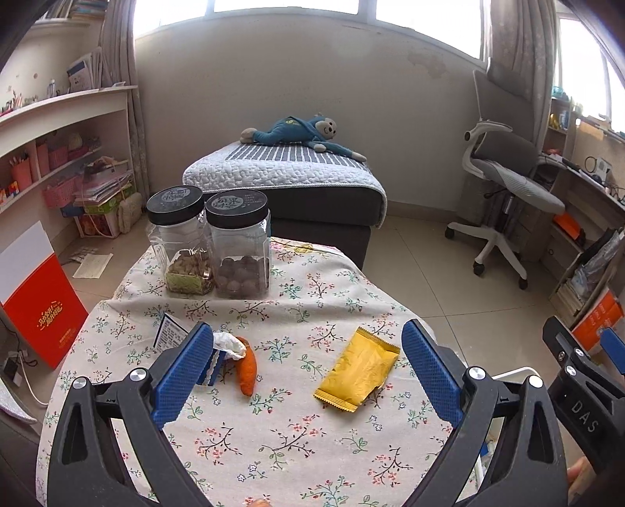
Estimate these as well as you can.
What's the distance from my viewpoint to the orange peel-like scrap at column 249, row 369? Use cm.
The camera is 26.8 cm from the orange peel-like scrap at column 249, row 369.
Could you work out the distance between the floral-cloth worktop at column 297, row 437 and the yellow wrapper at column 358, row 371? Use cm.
Estimated: 11.2 cm.
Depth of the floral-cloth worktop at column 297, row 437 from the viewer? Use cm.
It's about 21.7 cm away.
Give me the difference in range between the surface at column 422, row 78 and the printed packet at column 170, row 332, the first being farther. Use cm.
Just about 58.8 cm.
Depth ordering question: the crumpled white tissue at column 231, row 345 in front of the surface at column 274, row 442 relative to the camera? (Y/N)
N
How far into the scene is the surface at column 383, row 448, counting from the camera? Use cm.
Roughly 20.7 cm.
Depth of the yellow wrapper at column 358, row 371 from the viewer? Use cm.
The depth is 27.5 cm.
